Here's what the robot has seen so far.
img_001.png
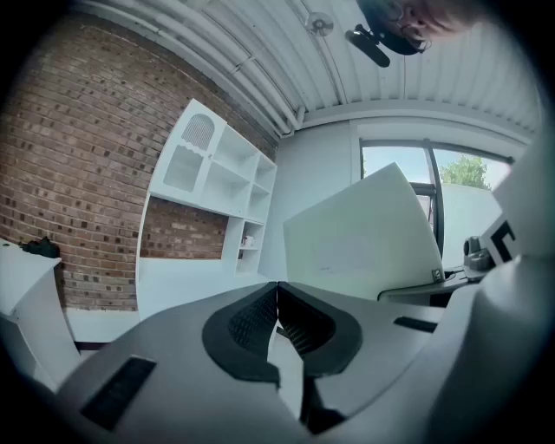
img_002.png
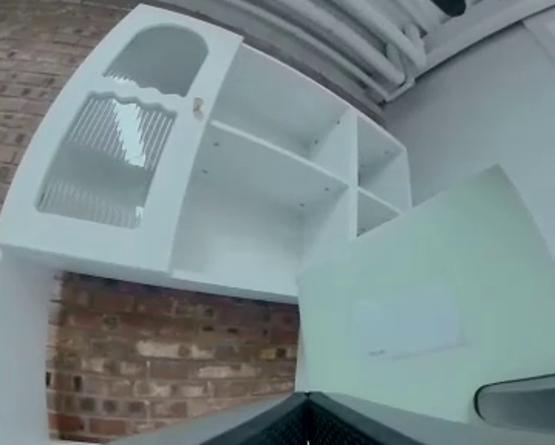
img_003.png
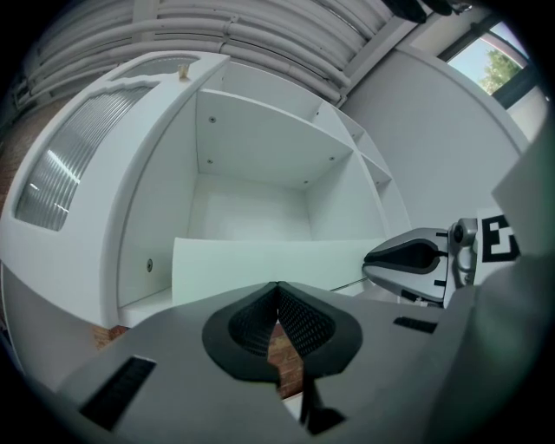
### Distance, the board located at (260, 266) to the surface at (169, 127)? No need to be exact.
Somewhere around 19 cm.

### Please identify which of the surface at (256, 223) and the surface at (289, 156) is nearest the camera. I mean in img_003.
It looks like the surface at (289, 156) is nearer.

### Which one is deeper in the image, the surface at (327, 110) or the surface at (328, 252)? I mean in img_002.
the surface at (327, 110)

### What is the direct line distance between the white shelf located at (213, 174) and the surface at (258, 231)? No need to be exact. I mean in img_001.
I get 68 cm.

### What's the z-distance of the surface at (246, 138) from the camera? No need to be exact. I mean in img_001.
The depth is 138 cm.

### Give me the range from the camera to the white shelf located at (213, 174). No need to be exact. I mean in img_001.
Roughly 104 cm.

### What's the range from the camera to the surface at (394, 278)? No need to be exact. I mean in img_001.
Estimated at 11 cm.

